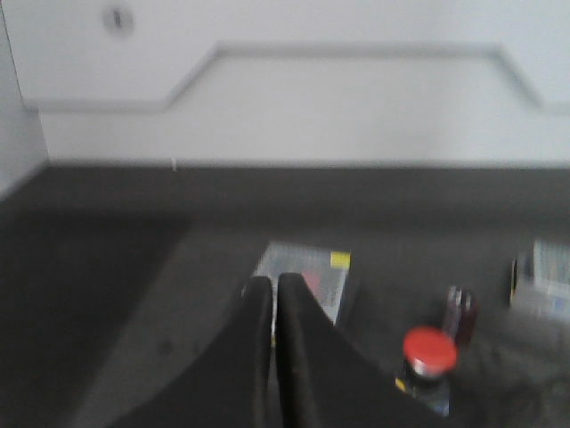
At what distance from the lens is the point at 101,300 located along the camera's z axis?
511mm

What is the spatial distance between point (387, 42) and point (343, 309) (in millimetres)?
513

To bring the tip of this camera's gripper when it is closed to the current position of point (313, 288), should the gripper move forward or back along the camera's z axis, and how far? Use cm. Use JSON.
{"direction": "forward", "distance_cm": 34.8}

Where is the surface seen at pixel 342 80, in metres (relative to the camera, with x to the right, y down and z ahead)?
(0.129, -0.219, 0.846)

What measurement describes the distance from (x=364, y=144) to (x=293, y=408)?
0.87 m

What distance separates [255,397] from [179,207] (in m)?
0.69

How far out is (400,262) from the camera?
0.58 meters

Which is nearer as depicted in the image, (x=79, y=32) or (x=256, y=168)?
(x=79, y=32)

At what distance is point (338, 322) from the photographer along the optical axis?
46.8cm

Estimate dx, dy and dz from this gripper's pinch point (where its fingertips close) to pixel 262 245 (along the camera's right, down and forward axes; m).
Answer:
(-0.018, 0.042, 0.500)

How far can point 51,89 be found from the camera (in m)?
0.82

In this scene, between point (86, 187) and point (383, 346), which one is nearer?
point (383, 346)

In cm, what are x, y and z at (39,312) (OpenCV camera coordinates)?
(-26.2, 13.1, 49.3)

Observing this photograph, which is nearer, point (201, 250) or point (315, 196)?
point (201, 250)

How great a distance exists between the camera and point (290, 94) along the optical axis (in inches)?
33.83

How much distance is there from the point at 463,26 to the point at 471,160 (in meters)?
0.28

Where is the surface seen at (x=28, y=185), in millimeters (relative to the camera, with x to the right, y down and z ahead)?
(-449, -16, 809)

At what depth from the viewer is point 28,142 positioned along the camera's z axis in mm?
840

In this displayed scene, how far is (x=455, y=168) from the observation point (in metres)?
0.90

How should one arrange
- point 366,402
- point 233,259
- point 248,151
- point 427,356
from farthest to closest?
point 248,151 > point 233,259 > point 427,356 > point 366,402

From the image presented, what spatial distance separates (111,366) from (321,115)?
61.3 centimetres

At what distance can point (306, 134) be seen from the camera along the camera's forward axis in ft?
2.95

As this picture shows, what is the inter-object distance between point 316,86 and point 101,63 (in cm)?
39.9

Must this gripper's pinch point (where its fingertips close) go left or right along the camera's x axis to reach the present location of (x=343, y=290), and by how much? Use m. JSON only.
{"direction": "right", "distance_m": 0.073}

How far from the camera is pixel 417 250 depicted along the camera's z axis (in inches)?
24.08

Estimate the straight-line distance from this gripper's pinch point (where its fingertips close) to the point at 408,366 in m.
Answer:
0.27

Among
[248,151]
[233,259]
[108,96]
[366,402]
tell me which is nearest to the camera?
[366,402]
